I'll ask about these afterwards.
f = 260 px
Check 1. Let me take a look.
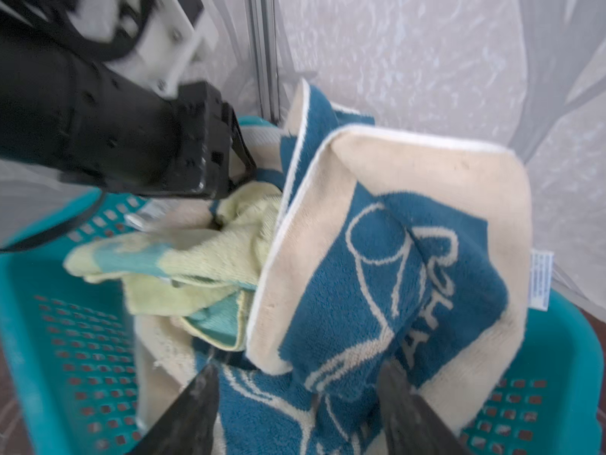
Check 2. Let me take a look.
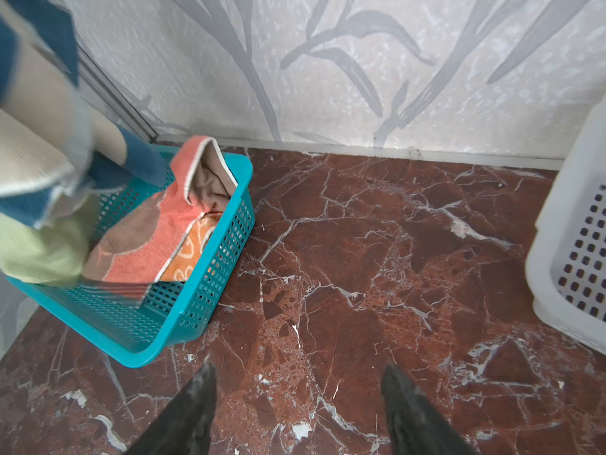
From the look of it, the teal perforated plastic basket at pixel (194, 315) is 31.5 centimetres from the camera.
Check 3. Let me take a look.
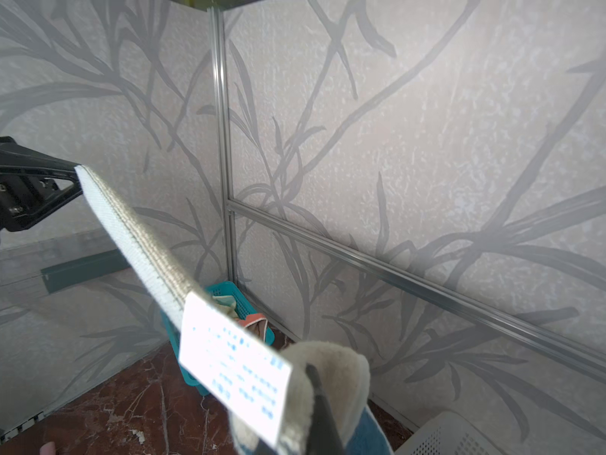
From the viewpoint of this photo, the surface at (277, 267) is 91.7 centimetres away.
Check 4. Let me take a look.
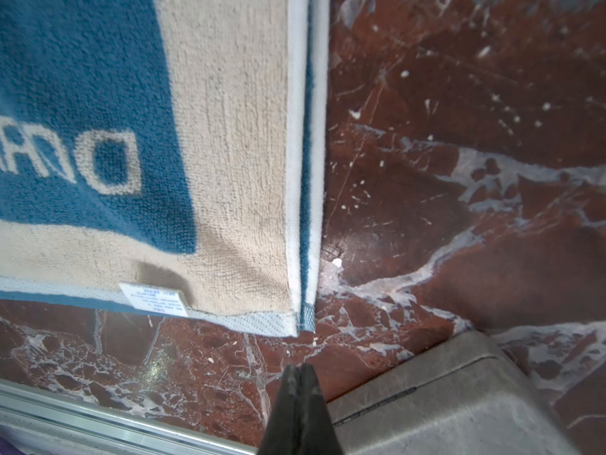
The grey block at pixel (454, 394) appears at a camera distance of 12.2 centimetres.
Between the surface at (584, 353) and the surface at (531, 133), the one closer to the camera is the surface at (531, 133).
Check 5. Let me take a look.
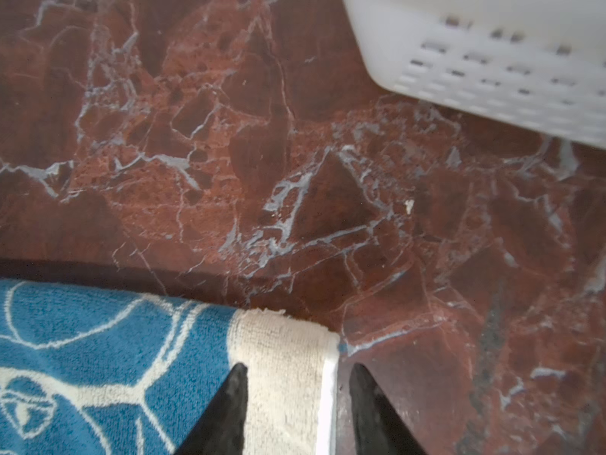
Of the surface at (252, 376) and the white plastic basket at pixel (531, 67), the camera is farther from the surface at (252, 376).
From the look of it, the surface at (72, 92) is 14.3 centimetres from the camera.
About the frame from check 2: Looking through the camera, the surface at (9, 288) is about 49.7 centimetres away.
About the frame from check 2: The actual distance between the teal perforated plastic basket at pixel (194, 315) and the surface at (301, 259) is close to 15.6 centimetres.
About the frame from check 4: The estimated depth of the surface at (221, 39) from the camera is 8.9 centimetres.
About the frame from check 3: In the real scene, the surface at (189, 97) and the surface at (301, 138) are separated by 38.7 centimetres, point to point.
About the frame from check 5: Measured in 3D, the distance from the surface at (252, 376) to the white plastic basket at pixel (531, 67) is 14.1 centimetres.
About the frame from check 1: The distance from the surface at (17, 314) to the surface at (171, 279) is 10.8 centimetres.
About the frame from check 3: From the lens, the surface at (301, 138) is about 70.2 centimetres away.
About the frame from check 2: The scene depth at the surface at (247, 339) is 33.9 centimetres.
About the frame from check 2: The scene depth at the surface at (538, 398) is 24.2 centimetres.
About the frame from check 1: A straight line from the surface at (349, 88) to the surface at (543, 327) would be 33.7 centimetres long.
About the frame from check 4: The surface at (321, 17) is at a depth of 8.9 centimetres.
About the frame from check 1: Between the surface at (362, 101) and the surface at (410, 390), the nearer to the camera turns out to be the surface at (410, 390).
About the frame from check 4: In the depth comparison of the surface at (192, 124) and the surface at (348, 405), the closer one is the surface at (192, 124).
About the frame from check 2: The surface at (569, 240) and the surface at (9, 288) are 91.2 centimetres apart.
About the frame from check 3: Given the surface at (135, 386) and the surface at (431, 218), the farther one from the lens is the surface at (135, 386).
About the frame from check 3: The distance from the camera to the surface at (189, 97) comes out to 78.8 centimetres.
